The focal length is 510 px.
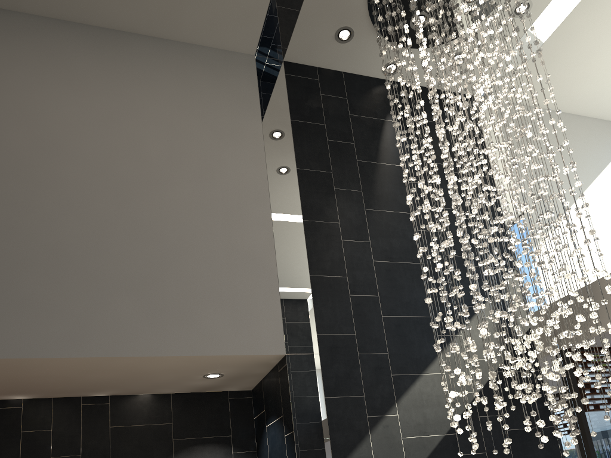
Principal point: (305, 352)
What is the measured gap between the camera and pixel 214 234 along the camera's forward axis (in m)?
4.42

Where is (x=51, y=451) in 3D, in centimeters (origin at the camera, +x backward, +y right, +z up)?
(-469, -232, -90)

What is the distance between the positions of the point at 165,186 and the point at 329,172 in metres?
1.58

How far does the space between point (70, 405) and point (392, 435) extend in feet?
9.87

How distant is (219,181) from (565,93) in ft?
14.7

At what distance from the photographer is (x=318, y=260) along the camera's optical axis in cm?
467

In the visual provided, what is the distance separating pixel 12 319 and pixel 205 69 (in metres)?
2.98

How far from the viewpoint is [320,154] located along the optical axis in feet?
16.5

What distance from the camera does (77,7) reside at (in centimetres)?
448

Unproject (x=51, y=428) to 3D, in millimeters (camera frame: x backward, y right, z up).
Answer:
(-4744, -2341, -701)

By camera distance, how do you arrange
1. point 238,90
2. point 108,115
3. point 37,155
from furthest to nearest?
point 238,90
point 108,115
point 37,155

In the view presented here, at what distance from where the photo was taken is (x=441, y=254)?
5155 mm

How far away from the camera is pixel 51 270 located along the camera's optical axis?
3.89 metres

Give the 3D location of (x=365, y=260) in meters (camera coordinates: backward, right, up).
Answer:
(-4.84, 0.56, 0.86)

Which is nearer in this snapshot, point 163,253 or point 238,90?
point 163,253

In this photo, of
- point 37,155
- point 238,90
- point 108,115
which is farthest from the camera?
point 238,90

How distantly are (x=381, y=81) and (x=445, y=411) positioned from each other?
144 inches

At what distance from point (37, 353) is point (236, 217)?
1.97 meters

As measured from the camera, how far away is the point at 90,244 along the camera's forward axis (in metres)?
4.05

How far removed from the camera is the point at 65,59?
446 cm

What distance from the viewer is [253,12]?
4709 millimetres

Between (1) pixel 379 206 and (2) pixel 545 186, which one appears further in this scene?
(1) pixel 379 206

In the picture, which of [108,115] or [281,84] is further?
[281,84]
